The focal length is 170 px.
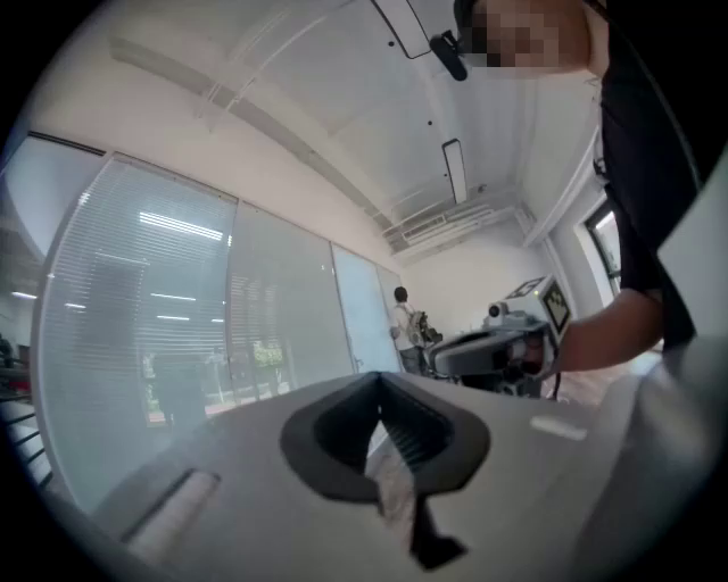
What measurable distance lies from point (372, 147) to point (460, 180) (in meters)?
1.259

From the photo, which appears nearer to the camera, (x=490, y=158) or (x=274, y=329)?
(x=274, y=329)

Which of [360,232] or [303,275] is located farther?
[360,232]

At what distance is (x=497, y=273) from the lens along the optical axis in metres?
2.703

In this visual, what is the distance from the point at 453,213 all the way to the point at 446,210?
0.512 ft

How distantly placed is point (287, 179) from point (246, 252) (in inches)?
44.30

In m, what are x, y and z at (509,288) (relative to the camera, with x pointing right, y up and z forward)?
(2.446, -0.026, 2.554)

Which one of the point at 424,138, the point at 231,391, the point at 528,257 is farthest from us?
the point at 528,257

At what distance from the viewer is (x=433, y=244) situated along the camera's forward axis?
10.657 ft

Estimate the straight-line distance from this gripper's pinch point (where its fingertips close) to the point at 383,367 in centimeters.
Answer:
198.6

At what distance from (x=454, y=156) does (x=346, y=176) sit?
5.009ft

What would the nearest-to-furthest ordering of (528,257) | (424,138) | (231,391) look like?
(231,391)
(424,138)
(528,257)

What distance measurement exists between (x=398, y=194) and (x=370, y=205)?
21.31 inches

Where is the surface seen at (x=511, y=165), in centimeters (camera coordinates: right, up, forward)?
(235.0, 202.7, 201.5)

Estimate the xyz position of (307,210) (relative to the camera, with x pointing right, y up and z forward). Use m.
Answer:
(-0.680, 0.830, 1.728)

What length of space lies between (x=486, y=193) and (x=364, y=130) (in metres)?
2.438

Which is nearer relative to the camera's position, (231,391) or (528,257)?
(231,391)

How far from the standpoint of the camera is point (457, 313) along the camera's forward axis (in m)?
2.968

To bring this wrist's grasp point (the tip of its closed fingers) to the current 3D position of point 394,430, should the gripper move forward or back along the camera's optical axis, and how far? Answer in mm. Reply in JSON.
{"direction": "back", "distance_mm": 29}

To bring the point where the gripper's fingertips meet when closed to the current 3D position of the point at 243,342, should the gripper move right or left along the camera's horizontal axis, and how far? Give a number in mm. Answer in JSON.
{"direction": "left", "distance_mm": 722}

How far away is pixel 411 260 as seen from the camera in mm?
3580

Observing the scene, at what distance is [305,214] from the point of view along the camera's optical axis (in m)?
1.680

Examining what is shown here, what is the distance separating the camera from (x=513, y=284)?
252.1 cm

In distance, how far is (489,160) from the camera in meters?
1.998

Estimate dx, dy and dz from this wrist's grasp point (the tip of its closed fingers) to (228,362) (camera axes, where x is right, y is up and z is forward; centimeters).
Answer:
(-75.2, -34.3, 59.9)

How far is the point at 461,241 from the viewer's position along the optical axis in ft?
10.318

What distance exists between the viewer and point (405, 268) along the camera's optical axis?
12.036 ft
